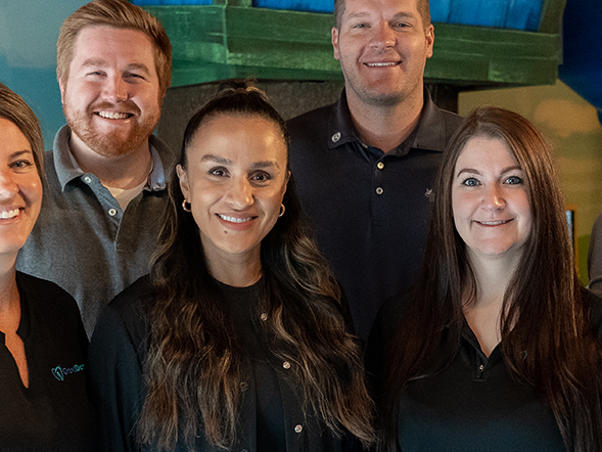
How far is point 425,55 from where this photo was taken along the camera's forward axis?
284cm

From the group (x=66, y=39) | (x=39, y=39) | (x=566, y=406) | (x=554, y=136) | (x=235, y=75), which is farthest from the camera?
(x=554, y=136)

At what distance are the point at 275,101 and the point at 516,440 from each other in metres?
2.37

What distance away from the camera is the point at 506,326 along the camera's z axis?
201cm

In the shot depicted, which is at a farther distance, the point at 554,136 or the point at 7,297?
the point at 554,136

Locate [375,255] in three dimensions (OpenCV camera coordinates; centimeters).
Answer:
(21, 8, 276)

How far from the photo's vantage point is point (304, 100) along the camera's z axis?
407 cm

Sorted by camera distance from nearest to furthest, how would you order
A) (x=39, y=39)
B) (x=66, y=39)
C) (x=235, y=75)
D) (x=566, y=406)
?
(x=566, y=406) < (x=66, y=39) < (x=235, y=75) < (x=39, y=39)

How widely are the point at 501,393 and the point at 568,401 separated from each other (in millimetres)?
134

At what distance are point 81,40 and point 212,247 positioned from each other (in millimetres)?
808

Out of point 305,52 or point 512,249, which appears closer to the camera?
point 512,249

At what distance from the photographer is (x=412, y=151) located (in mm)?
2787

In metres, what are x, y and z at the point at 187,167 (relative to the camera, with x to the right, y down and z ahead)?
(-0.24, -0.13, 2.13)

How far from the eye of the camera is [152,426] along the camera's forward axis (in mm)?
1929

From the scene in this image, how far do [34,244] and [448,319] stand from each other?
109 centimetres

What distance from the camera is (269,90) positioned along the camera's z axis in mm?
4035

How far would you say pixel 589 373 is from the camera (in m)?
1.92

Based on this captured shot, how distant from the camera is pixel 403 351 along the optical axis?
2063 millimetres

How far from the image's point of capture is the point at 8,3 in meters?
3.90

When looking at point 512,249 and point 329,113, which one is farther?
point 329,113

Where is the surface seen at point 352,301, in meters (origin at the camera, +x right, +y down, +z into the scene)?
(0.15, 0.22, 2.83)

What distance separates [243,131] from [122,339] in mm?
493

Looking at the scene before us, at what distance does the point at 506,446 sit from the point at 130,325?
793 millimetres
